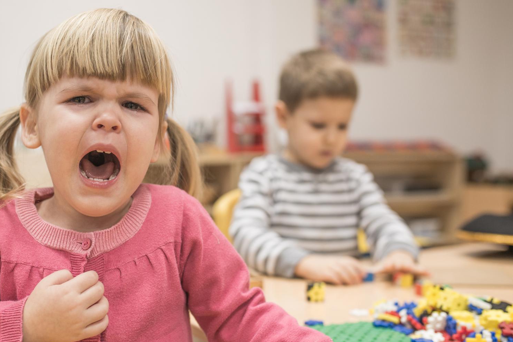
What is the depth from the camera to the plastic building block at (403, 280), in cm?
103.1
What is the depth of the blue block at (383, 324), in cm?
78.2
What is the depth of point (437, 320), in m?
0.750
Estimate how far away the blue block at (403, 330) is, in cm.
75.6
